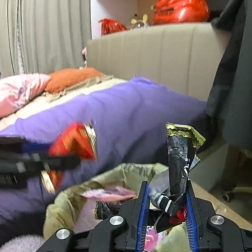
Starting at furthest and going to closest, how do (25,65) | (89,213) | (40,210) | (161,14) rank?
(25,65), (161,14), (40,210), (89,213)

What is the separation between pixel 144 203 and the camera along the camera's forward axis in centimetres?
9.2

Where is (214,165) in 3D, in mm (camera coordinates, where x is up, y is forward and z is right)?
(-189, 764, 423)

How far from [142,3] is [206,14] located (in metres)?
1.167

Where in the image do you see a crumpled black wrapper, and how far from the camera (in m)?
(178, 161), 0.112 m

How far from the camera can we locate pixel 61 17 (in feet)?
6.459

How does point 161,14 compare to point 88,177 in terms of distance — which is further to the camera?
point 161,14

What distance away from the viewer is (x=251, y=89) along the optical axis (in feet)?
1.172

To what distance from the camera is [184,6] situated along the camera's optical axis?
2.459 ft

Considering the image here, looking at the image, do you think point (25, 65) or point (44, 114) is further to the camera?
point (25, 65)

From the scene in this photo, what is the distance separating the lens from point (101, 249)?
56 mm

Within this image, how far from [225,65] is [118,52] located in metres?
0.844

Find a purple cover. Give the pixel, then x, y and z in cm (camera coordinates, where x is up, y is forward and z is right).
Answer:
[122, 113], at (4.3, 61.8, -1.3)

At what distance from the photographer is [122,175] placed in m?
0.334

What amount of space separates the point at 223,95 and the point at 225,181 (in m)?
0.620

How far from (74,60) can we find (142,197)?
2534mm

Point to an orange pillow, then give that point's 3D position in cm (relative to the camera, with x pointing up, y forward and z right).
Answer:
[73,77], at (32.1, 111.2, -35.7)

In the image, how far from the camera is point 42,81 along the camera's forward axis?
1139mm

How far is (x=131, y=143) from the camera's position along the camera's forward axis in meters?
0.445

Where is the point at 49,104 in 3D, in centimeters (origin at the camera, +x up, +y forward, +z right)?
(12.5, 92.8, -43.4)
